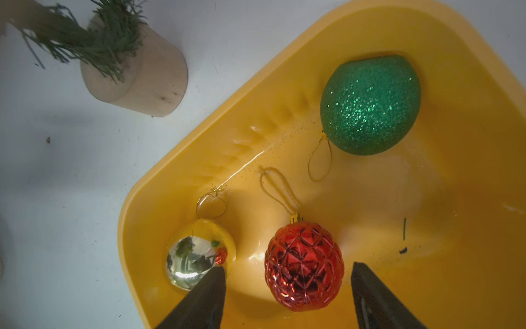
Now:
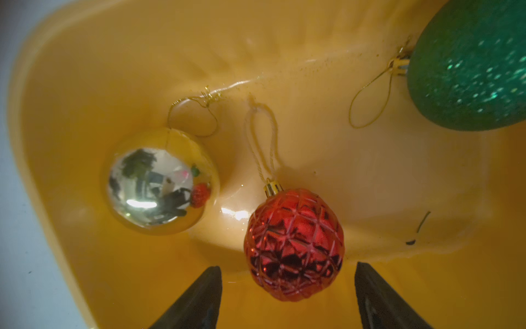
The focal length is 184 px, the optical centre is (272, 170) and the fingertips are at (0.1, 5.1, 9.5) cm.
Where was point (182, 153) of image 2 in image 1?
[205, 234]
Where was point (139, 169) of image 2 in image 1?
[186, 251]
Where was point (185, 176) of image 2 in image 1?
[209, 248]
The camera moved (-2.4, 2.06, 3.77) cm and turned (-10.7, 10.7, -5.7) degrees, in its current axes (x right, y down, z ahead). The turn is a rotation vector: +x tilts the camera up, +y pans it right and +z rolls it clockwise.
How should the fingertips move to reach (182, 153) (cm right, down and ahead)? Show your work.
Match in image 1: (205, 234)
Lens distortion: small, but non-square pixels can throw off triangulation
Depth ≈ 9.6 cm
Right of the camera = (x - centre x) · depth / focal length = (182 - 272) · 9.6 / 184 = -4.7 cm
Down from the camera = (y - centre y) · depth / focal length = (153 - 170) · 9.6 / 184 = -0.9 cm
Offset = (right, down, depth) - fingertips = (-4.7, -0.9, 9.6) - (0.1, 5.1, 9.5) = (-4.8, -6.0, 0.1) cm
Between the fingers? no
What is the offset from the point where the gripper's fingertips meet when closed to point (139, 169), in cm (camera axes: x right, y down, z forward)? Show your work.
Match in image 1: (186, 251)
Lens distortion: small, but non-square pixels can throw off triangulation
Depth ≈ 8.9 cm
Right of the camera = (x - centre x) · depth / focal length = (139 - 272) · 8.9 / 184 = -6.4 cm
Down from the camera = (y - centre y) · depth / focal length = (169 - 170) · 8.9 / 184 = 0.0 cm
Offset = (right, down, depth) - fingertips = (-6.4, 0.0, 8.9) - (0.1, 5.1, 9.5) = (-6.5, -5.1, -0.6) cm
Between the fingers? no
